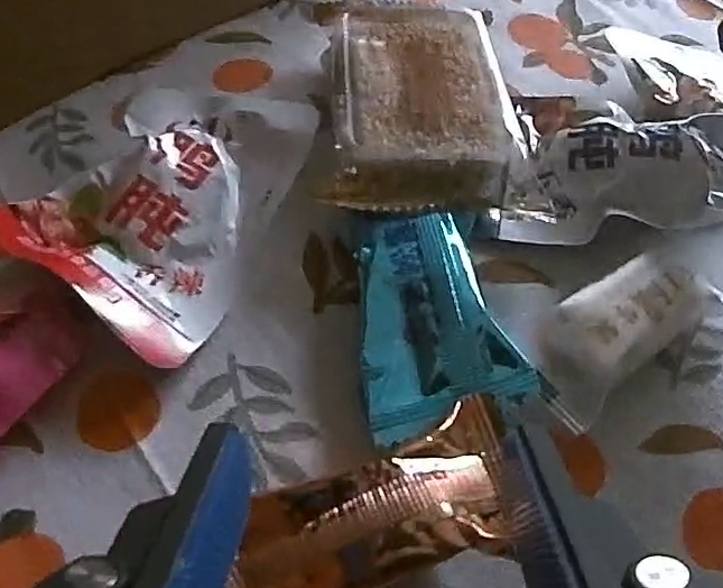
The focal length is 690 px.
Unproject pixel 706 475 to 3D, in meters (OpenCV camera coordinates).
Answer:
(0.083, 0.044, 0.147)

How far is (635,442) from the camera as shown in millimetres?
153

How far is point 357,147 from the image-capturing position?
18.1cm

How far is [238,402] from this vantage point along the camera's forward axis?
0.515 ft

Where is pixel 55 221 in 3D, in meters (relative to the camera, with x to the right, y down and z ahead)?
(-0.083, -0.019, 0.173)

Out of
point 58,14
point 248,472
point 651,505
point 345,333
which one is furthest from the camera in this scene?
point 58,14

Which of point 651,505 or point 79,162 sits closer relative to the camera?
point 651,505

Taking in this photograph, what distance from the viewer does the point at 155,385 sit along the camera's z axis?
0.520 ft

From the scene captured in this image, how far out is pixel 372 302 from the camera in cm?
16.4

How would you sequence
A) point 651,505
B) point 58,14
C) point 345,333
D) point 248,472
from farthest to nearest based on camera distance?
point 58,14 > point 345,333 > point 651,505 > point 248,472

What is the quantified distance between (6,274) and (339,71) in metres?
0.117

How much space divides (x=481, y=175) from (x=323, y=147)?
0.050m

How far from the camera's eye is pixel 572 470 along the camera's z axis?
14.9cm

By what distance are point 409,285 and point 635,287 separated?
0.056m

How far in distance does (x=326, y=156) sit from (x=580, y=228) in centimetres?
7.6

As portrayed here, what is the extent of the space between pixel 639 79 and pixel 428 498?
17.0 centimetres

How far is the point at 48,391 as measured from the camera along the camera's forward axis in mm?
156

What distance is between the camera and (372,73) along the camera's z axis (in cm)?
20.1

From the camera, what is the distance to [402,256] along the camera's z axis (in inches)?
6.60

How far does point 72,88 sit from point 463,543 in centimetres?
19.8

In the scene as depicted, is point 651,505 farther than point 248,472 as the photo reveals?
Yes

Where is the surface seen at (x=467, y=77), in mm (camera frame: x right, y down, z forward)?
(33, -66, 203)

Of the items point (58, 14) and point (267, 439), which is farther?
point (58, 14)
